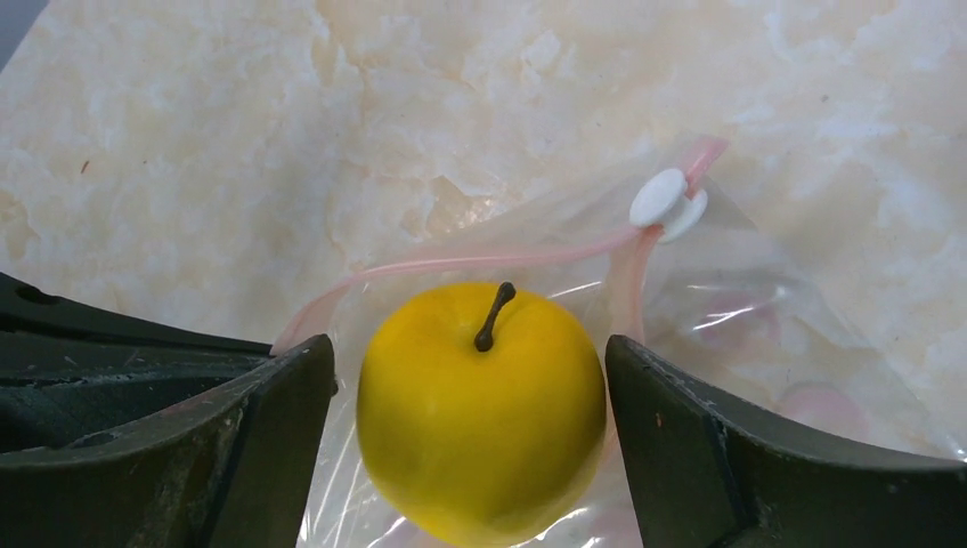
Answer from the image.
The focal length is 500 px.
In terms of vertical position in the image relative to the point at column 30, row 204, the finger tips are further down.
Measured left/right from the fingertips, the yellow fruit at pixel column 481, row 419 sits 3 millimeters right.
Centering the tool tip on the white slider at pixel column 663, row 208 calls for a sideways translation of 70 millimeters right.
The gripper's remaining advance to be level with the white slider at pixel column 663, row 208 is 56 millimeters.
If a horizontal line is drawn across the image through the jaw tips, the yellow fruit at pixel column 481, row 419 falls below it.
